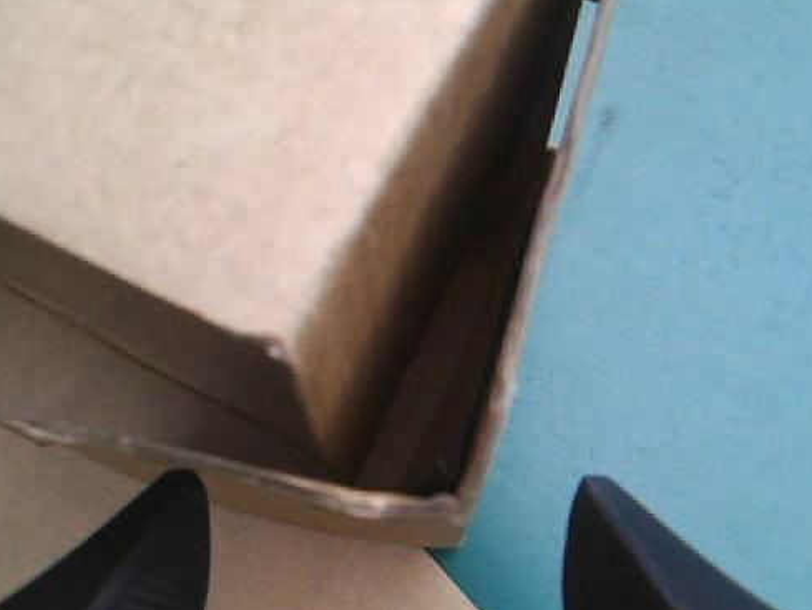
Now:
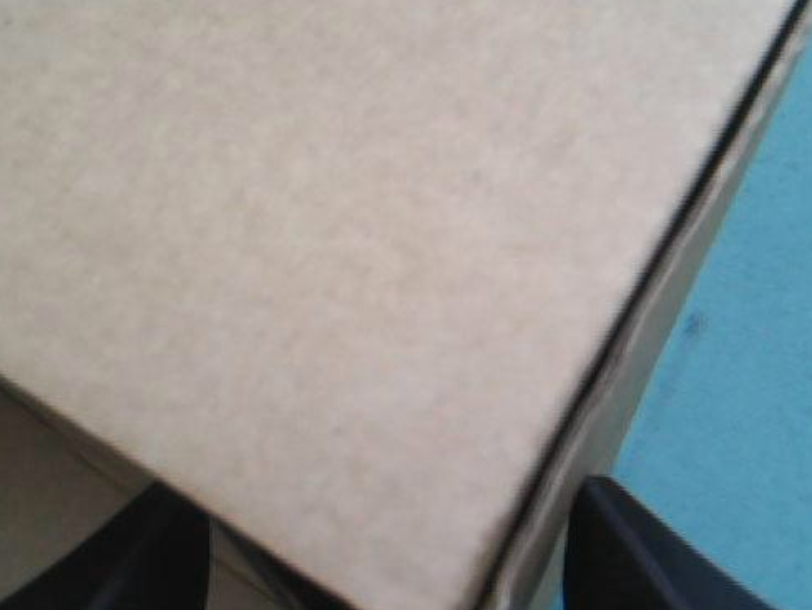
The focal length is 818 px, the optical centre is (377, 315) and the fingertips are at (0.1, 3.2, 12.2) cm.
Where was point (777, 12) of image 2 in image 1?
out of view
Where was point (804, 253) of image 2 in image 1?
[714, 39]
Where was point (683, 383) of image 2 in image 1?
[597, 175]
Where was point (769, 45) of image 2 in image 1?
out of view
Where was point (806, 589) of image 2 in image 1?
[708, 355]
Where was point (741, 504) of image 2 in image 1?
[650, 285]
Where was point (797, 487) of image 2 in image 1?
[703, 265]
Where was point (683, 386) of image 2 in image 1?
[597, 178]
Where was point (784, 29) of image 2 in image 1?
out of view
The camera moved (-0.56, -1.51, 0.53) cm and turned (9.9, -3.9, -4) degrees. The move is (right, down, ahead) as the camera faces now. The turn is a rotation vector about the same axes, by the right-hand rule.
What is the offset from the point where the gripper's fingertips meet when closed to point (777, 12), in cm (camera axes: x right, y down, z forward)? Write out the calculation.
In image 1: out of view, so can't triangulate
Depth by eye ~ 10.6 cm
Right of the camera = (x - centre x) * depth / focal length = (777 - 377) * 10.6 / 818 = 5.2 cm
Down from the camera = (y - centre y) * depth / focal length = (12 - 315) * 10.6 / 818 = -3.9 cm
From the fingertips = (right, down, depth) - fingertips = (5.2, -3.9, 10.6) - (0.1, 3.2, 12.2) = (5.1, -7.1, -1.6) cm
Would the fingertips close on that exact spot? no
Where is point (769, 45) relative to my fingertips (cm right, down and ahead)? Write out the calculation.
In image 1: out of view, so can't triangulate
Depth by eye ~ 10.4 cm
Right of the camera = (x - centre x) * depth / focal length = (769 - 377) * 10.4 / 818 = 5.0 cm
Down from the camera = (y - centre y) * depth / focal length = (45 - 315) * 10.4 / 818 = -3.4 cm
From the fingertips = (right, down, depth) - fingertips = (5.0, -3.4, 10.4) - (0.1, 3.2, 12.2) = (4.9, -6.6, -1.8) cm
Would the fingertips close on that exact spot? no
